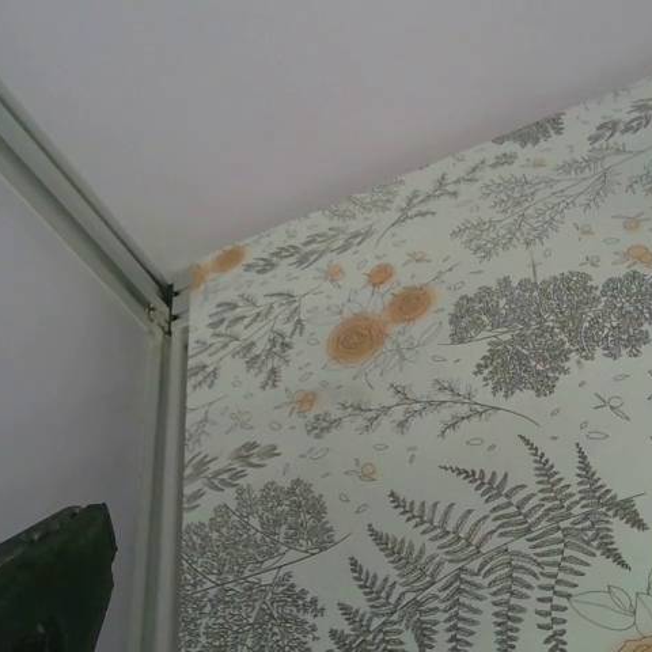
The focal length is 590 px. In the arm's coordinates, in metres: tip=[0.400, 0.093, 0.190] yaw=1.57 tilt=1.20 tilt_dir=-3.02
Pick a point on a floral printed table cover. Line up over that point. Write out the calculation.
Floral printed table cover: pixel (606, 325)
Going straight down, the gripper lands: below the image
Gap right in the image ≈ 0.072 m
Gap up in the image ≈ 0.180 m
Image right, in the arm's axes = (cos(yaw), sin(yaw)) = (cos(1.57), sin(1.57)) = (0.001, 1.000)
Image up, in the arm's axes = (-sin(yaw), cos(yaw)) = (-1.000, 0.001)
Move = gap right · image right + gap up · image up = 0.072 · (0.001, 1.000) + 0.180 · (-1.000, 0.001) = (-0.180, 0.072) m
Goal = tip + move = (0.400, 0.093) + (-0.180, 0.072) = (0.220, 0.165) m
Distance to move = √((-0.180)² + 0.072²) = 0.194 m
Lined up before the move (within 0.02 m)? 0.194 ≥ 0.02, so no
